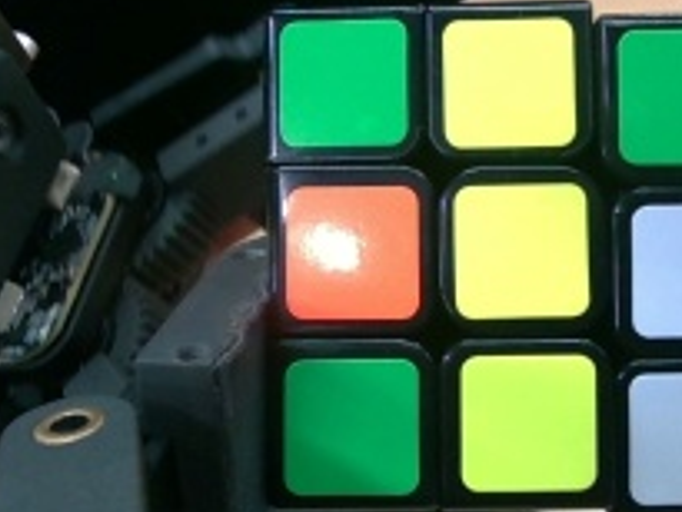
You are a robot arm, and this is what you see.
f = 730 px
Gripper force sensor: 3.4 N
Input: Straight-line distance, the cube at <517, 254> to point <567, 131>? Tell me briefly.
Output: Around 15 mm.
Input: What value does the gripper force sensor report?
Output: 3.4 N
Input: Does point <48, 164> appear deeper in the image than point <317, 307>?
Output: yes
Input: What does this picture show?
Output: A close-up of a puzzle cube with coloured stickers on black pieces, next to dark mechanical parts and a circuit board.
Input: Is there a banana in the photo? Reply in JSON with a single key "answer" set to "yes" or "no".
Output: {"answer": "no"}
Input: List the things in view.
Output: A puzzle cube, dark grey mechanical parts and part of a circuit board.
